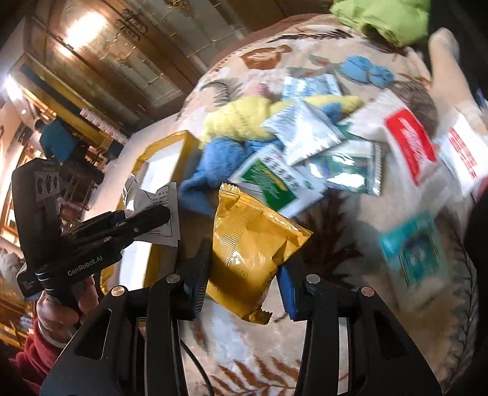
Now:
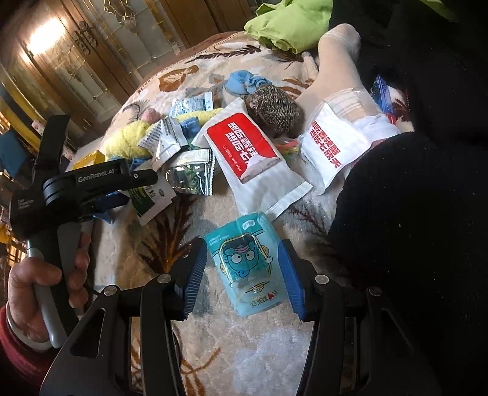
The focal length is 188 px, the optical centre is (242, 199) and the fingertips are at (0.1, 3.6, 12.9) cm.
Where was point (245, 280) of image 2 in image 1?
[419, 282]
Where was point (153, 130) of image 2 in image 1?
[286, 108]
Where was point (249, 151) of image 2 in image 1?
[419, 152]
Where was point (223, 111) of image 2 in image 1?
[380, 101]
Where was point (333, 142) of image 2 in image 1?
[471, 153]
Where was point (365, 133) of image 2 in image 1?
out of view
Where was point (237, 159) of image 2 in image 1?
[411, 158]
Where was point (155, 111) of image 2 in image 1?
[266, 88]
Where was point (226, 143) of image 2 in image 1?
[402, 139]
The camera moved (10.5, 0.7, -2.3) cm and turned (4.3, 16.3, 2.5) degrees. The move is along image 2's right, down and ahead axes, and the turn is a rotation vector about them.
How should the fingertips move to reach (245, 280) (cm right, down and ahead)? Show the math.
In image 1: (419, 282)
Lens distortion: too large to triangulate
Estimated depth ≈ 12.8 cm
Right of the camera ≈ 0.2 cm
Down from the camera ≈ 5.9 cm
From the fingertips = (right, down, depth) - fingertips = (0.2, 5.9, 12.8) - (0.1, 3.6, 12.9) = (0.1, 2.3, -0.1) cm
Between the fingers? no
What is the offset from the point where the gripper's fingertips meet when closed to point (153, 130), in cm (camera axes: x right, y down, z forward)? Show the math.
In image 1: (286, 108)
Lens distortion: too large to triangulate
Estimated depth ≈ 21.3 cm
Right of the camera ≈ -11.6 cm
Down from the camera ≈ -9.0 cm
From the fingertips = (right, down, depth) - fingertips = (-11.6, -9.0, 21.3) - (0.1, 3.6, 12.9) = (-11.7, -12.6, 8.4) cm
Between the fingers? no
